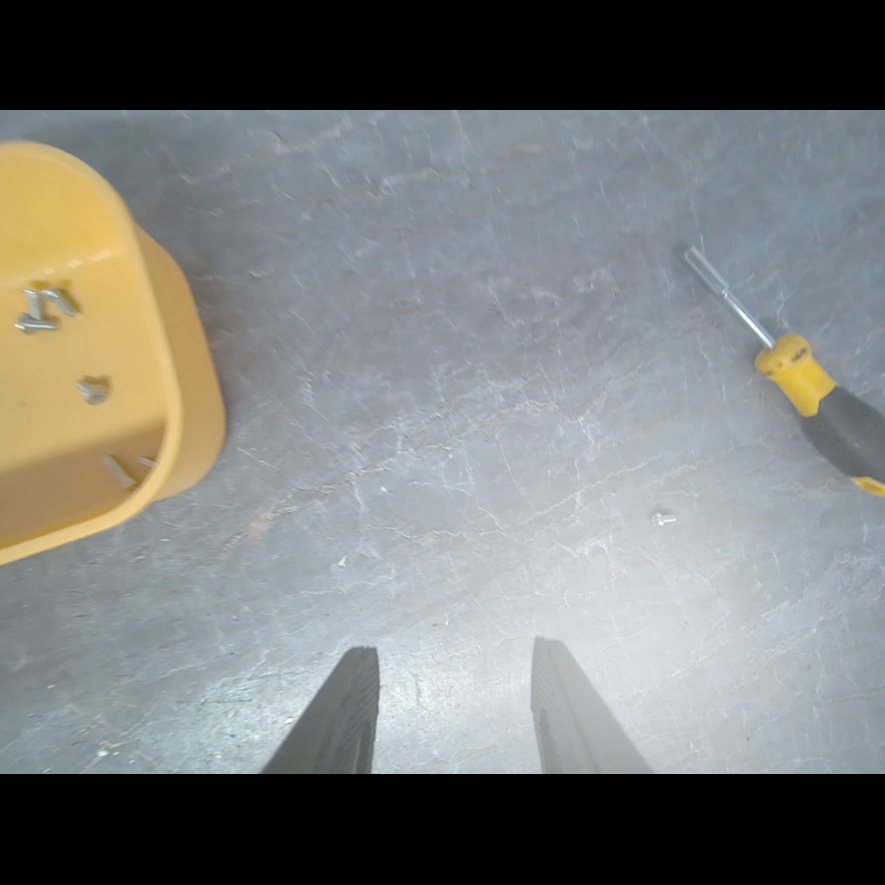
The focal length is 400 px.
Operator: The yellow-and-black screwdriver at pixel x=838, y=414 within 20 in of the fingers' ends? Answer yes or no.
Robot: Yes.
